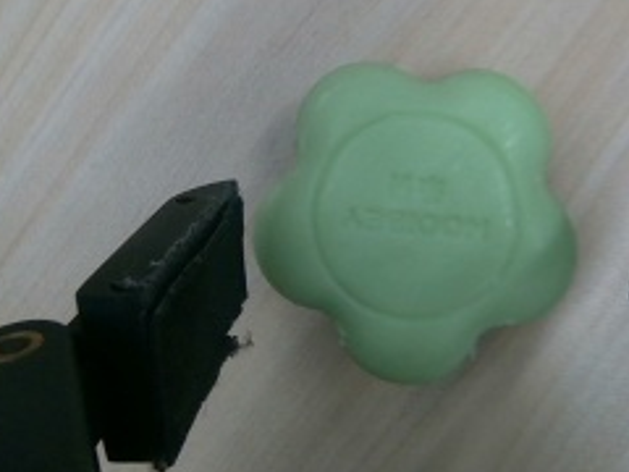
Work out how far the soap is from the camera's viewpoint. (Unit: cm) A rough figure will do. 11
Does the soap fit in 12 centimeters of space side to side? True or false? True
